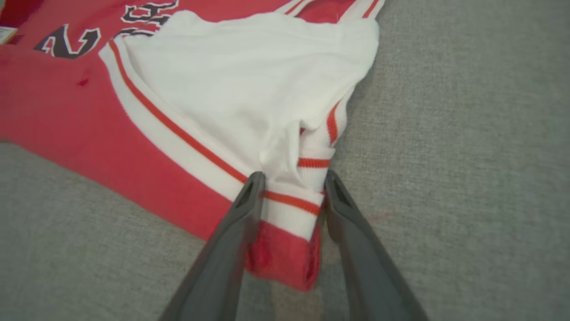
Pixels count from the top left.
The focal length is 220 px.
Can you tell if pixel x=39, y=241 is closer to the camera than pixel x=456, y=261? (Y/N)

N

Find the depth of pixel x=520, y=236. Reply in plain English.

8.0 centimeters from the camera.

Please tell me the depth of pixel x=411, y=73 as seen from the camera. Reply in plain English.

About 11.4 centimeters from the camera.

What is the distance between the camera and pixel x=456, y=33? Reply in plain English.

12.3 centimeters or so.

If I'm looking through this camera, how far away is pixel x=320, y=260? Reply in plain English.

About 8.8 centimeters from the camera.

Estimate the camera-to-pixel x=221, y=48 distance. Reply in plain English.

Around 13.0 centimeters.

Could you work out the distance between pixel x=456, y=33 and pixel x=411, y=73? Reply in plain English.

Best guess: 4.4 centimeters.

